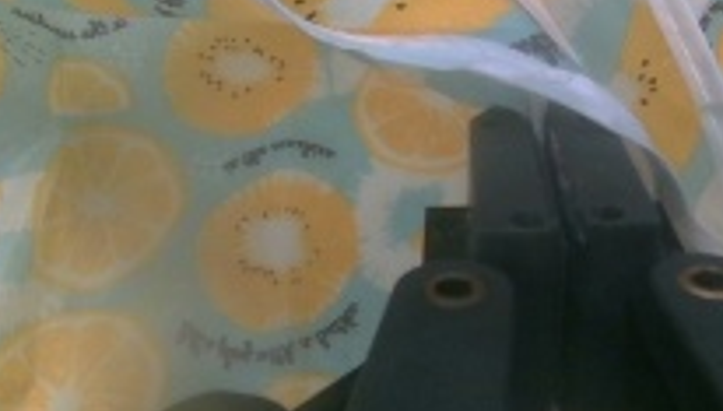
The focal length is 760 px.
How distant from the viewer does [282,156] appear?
0.594 ft

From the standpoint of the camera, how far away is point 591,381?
8.1cm

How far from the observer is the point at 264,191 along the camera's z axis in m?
0.183

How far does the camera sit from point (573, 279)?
8.1cm

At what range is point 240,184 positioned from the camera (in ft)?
0.606

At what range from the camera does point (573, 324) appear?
8.2cm

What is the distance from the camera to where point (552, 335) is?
0.082 meters

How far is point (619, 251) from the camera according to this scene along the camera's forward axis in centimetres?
8.0

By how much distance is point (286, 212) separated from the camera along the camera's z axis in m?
0.182
